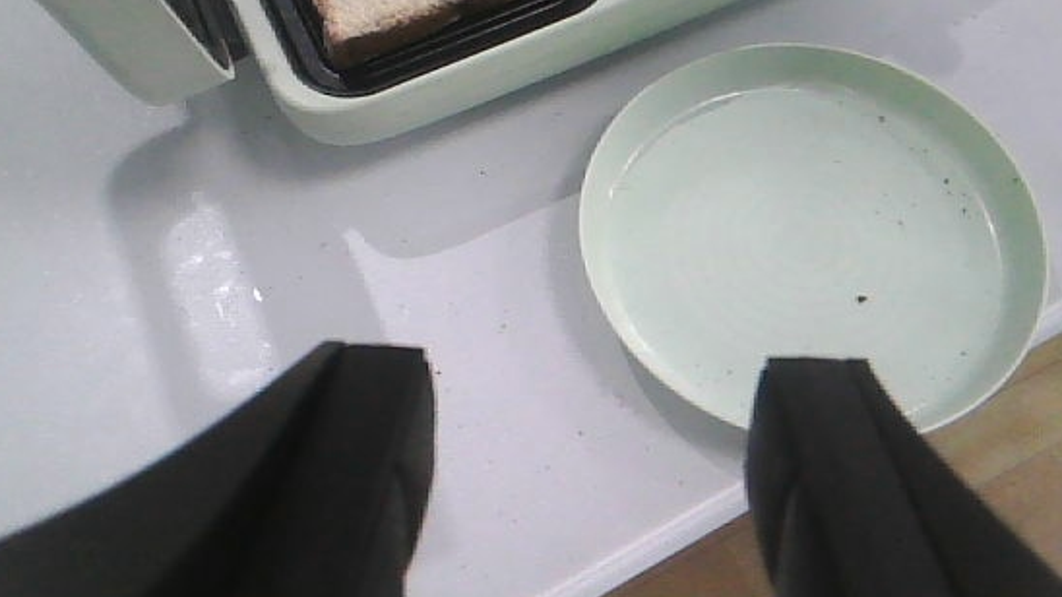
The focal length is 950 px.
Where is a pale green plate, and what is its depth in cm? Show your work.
Pixel: (787, 200)
Edges: (579, 231), (1041, 241)
Apparent size = sqrt((1041 - 579)^2 + (241 - 231)^2) = 462 px
True size: about 18.2 cm
Depth = focal length * true size / apparent size = 950 * 18.2 / 462 = 37.4 cm
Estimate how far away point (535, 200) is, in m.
0.409
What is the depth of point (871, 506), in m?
0.085
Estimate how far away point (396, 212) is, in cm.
40.6
